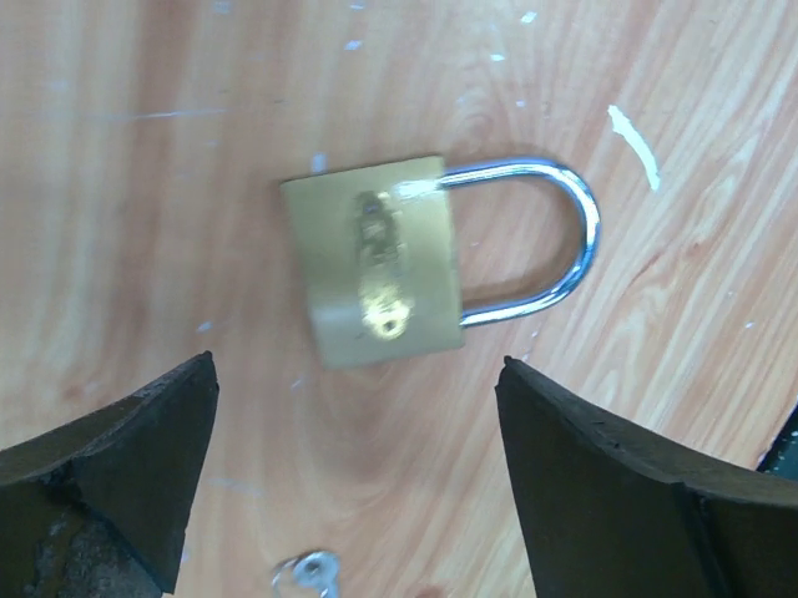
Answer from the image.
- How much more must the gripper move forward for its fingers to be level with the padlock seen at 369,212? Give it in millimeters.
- Looks like 49mm.
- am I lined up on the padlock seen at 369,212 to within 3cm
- Yes
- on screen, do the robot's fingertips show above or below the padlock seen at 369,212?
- In the camera image, the robot's fingertips are below the padlock seen at 369,212.
